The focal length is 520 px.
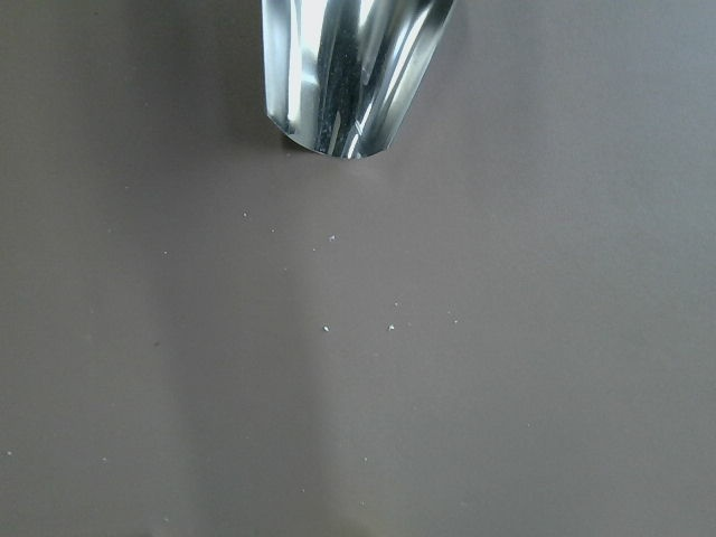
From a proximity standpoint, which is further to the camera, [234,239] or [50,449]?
[50,449]

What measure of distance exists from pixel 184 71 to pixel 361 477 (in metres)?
0.27

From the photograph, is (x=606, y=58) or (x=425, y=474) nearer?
(x=606, y=58)

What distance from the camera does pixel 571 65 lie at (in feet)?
0.91

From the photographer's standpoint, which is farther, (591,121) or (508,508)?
(508,508)

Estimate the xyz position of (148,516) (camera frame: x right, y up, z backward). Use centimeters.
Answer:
(-14.0, -16.6, -34.3)

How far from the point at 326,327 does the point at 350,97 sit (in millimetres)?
133

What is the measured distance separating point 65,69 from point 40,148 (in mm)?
48

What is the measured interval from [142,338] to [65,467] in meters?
0.11

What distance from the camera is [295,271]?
30.8 cm

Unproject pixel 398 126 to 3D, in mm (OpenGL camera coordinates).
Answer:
(21, 74, -274)

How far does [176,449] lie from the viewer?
1.092ft

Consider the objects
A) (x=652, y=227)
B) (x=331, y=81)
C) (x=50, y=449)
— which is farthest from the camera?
(x=50, y=449)

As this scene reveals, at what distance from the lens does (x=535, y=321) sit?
0.30 metres

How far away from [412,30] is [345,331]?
0.556ft

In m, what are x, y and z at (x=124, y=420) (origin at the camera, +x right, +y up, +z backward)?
(-0.150, -0.098, -0.332)

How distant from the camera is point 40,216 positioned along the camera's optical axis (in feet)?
1.02

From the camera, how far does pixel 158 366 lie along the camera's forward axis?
1.062 ft

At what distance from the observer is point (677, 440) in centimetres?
31.1

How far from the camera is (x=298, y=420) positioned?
32.4 centimetres

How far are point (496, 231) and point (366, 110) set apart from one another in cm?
10.0

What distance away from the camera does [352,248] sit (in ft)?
0.99

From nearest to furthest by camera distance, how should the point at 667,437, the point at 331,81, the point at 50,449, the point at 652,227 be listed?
1. the point at 331,81
2. the point at 652,227
3. the point at 667,437
4. the point at 50,449
